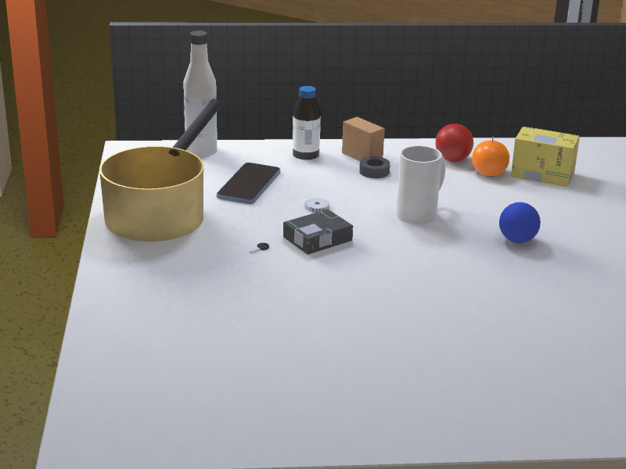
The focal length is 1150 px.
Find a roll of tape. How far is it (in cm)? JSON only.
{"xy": [374, 167], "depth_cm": 208.1}
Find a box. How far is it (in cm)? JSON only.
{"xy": [318, 231], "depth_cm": 183.6}
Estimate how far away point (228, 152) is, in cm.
217.0
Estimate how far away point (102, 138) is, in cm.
404.2
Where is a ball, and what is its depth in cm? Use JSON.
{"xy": [455, 142], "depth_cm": 211.2}
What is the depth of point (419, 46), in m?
2.49
